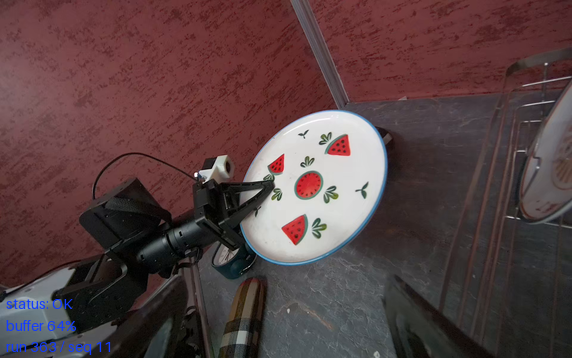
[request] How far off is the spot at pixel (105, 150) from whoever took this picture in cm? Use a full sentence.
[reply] Seen from the camera, the spot at pixel (105, 150) lies at a depth of 48.3 centimeters.
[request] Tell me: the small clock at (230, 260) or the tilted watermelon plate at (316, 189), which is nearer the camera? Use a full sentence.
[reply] In this photo, of the small clock at (230, 260) and the tilted watermelon plate at (316, 189), the one closer to the camera is the tilted watermelon plate.
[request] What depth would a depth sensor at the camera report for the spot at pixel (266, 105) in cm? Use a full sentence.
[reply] In camera coordinates, the spot at pixel (266, 105) has a depth of 65.1 centimeters.
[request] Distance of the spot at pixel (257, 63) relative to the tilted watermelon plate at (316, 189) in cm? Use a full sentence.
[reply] The 3D distance between the tilted watermelon plate at (316, 189) and the spot at pixel (257, 63) comes to 50.0 centimeters.
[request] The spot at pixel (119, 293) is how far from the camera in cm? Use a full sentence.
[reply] The spot at pixel (119, 293) has a depth from the camera of 24.5 centimeters.
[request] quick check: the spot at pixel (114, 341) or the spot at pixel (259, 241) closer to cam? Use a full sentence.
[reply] Comparing the spot at pixel (114, 341) with the spot at pixel (259, 241), the nearer to the camera is the spot at pixel (114, 341).
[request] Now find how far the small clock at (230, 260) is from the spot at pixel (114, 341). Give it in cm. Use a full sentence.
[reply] The real-world distance between the spot at pixel (114, 341) and the small clock at (230, 260) is approximately 39.2 centimeters.
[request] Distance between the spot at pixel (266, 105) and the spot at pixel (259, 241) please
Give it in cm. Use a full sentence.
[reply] The straight-line distance between the spot at pixel (266, 105) and the spot at pixel (259, 241) is 49.2 centimeters.
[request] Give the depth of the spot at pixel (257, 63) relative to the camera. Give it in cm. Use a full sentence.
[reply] The camera sees the spot at pixel (257, 63) at a depth of 60.8 centimeters.
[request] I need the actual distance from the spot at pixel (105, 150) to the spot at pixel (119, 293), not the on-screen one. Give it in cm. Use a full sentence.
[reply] The distance separating the spot at pixel (105, 150) and the spot at pixel (119, 293) is roughly 38.0 centimeters.
